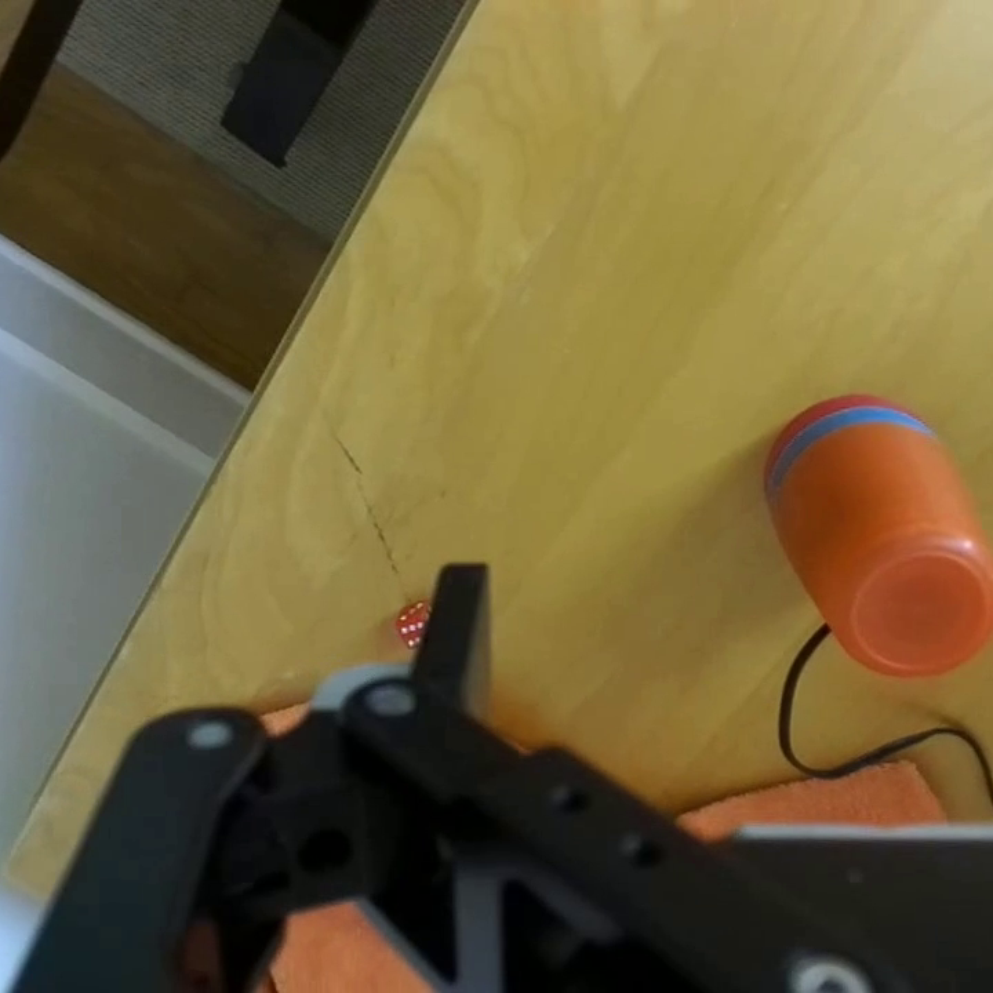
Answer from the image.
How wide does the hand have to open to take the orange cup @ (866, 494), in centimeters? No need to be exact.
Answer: From the image, the width of the orange cup @ (866, 494) is estimated at 6 cm.
